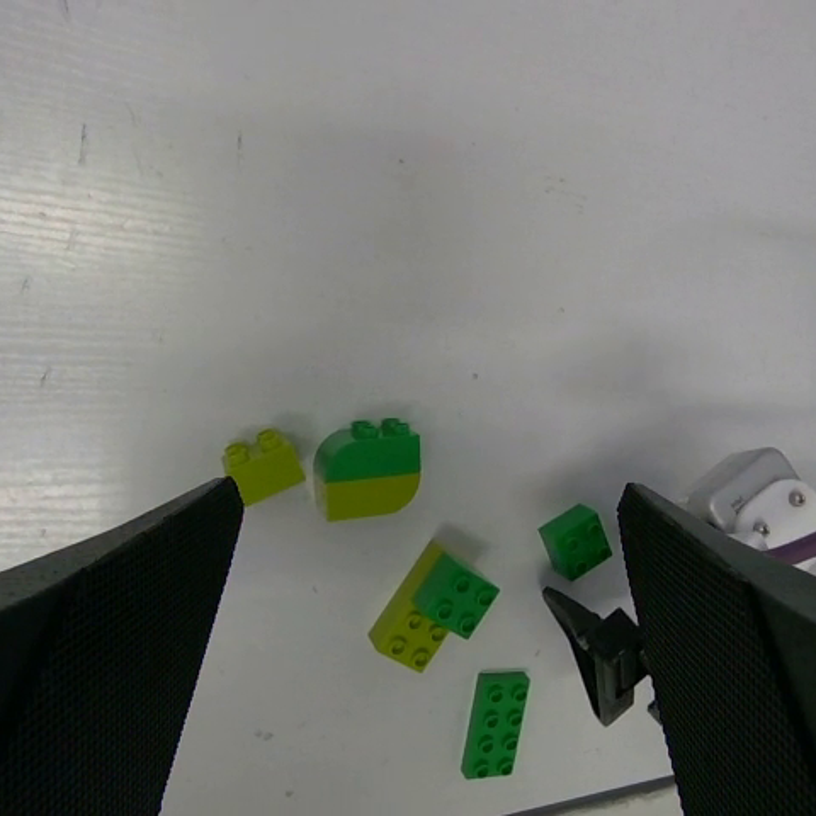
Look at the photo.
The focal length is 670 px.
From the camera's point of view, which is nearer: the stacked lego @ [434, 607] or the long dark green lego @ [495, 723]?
The stacked lego is nearer.
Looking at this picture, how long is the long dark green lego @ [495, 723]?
About 6.5 cm, I think.
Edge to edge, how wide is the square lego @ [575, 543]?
I'd estimate 3.7 cm.
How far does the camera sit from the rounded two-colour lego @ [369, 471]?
The depth is 32.0 cm.
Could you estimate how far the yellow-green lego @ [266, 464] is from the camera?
30.2 cm from the camera.
